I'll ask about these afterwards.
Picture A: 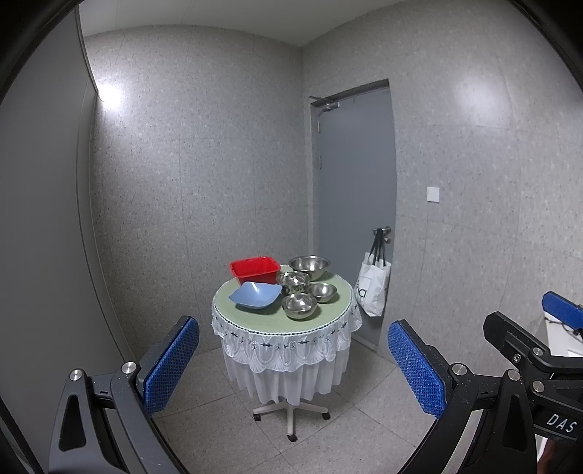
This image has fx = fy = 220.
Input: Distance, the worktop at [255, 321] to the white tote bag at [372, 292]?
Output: approx. 4.1 ft
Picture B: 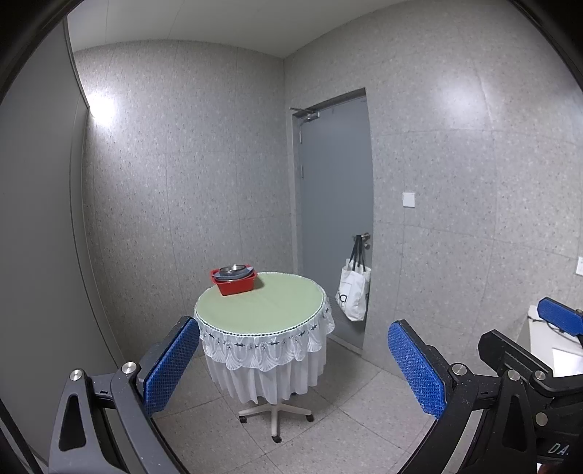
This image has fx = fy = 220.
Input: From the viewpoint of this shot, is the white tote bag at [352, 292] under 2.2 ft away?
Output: no
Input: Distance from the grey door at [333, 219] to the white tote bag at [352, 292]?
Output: approx. 2.0 ft
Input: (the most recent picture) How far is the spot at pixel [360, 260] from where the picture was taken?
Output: approx. 5.4 ft
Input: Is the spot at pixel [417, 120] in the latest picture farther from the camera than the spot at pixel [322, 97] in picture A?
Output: no
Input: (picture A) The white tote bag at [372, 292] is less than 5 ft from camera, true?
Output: no
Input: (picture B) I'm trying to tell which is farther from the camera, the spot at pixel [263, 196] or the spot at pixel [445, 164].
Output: the spot at pixel [263, 196]
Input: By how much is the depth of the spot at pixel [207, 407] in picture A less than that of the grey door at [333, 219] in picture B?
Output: 1.9 ft
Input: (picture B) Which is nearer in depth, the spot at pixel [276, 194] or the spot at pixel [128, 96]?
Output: the spot at pixel [128, 96]
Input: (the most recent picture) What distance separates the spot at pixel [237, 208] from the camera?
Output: approx. 6.3 ft
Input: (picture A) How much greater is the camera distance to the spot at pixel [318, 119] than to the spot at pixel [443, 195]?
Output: approx. 2.6 ft
